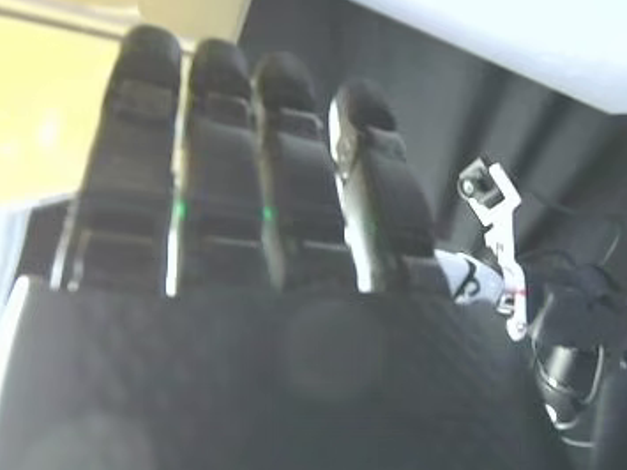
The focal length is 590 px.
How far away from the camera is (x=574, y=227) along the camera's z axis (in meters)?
0.792

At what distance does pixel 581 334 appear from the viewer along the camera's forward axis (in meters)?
0.460

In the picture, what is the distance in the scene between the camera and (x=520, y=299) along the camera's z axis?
45.2 centimetres

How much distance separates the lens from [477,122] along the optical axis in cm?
77.2

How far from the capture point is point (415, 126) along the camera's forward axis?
30.52 inches

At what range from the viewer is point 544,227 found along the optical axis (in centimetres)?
79.4

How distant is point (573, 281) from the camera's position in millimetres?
460
